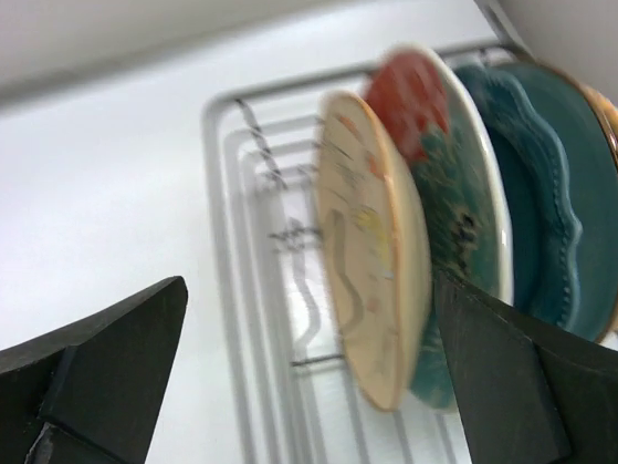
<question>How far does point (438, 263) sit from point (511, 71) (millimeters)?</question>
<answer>approx. 113 millimeters</answer>
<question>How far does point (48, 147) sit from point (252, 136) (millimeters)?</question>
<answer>approx. 221 millimeters</answer>
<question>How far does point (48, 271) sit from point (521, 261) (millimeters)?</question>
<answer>approx. 406 millimeters</answer>
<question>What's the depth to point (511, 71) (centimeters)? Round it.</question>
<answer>approx. 22 centimeters</answer>
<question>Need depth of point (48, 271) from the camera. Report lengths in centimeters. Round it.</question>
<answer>approx. 42 centimeters</answer>
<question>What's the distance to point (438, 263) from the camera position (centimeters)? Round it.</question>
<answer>approx. 26 centimeters</answer>
